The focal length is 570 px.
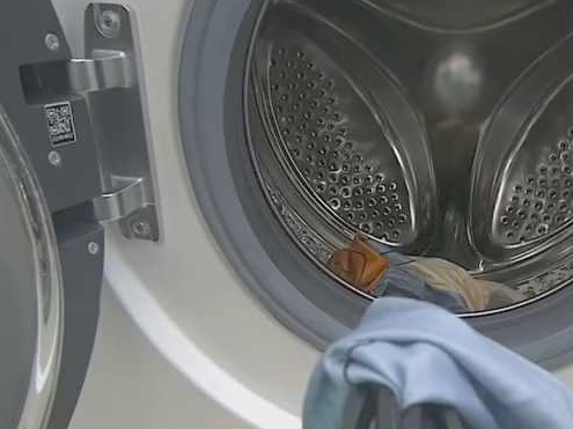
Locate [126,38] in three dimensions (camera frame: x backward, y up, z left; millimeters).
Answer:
(-336, 94, 84)

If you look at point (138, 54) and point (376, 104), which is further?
point (376, 104)

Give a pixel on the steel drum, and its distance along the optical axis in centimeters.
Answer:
(461, 71), 57.3 centimeters

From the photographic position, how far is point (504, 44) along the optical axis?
549 millimetres

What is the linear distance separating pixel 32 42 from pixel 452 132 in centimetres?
43.0

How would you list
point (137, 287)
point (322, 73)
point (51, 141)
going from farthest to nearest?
point (322, 73) → point (137, 287) → point (51, 141)

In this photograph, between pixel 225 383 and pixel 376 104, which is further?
pixel 376 104

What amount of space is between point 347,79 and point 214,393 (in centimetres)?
35.3

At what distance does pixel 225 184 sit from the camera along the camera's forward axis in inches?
14.44

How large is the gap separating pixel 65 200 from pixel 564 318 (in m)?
0.31

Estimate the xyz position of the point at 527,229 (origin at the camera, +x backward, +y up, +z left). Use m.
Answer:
(-0.624, -0.016, -0.277)

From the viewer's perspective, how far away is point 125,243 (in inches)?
15.48

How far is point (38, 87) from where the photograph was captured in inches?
11.85

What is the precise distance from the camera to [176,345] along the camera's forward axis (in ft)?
1.33

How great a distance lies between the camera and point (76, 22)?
0.34 meters

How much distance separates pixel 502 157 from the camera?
1.990ft

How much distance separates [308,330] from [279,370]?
1.69 inches

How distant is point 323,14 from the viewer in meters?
0.59
